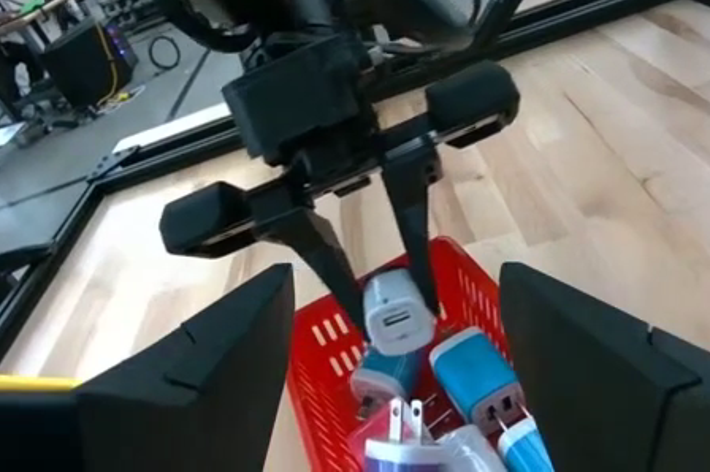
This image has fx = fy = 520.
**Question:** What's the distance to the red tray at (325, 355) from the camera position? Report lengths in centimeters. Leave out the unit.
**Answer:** 28.7

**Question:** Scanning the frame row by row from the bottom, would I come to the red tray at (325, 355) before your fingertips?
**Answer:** yes

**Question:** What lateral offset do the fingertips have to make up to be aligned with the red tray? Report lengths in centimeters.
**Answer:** left 2.6

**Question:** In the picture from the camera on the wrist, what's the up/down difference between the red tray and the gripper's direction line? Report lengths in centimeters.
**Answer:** down 12.9

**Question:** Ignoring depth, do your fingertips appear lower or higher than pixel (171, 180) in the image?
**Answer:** lower

